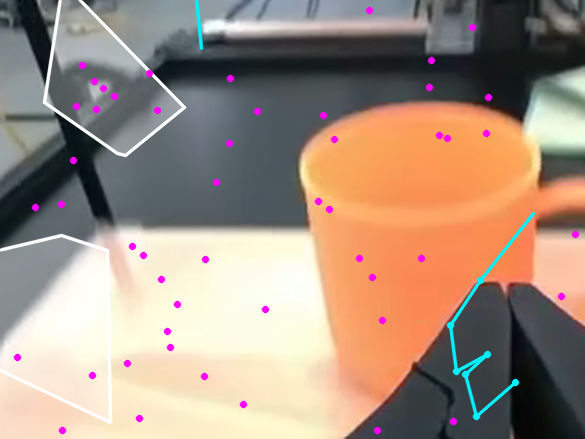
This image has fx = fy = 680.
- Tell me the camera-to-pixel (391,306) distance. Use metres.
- 0.213 m
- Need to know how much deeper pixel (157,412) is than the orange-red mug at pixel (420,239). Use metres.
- 0.066 m
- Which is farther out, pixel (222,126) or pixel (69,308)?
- pixel (222,126)
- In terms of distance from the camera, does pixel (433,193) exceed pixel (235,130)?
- no
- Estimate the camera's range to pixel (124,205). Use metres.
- 0.479 m
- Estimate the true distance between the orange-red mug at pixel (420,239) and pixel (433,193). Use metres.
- 0.064 m
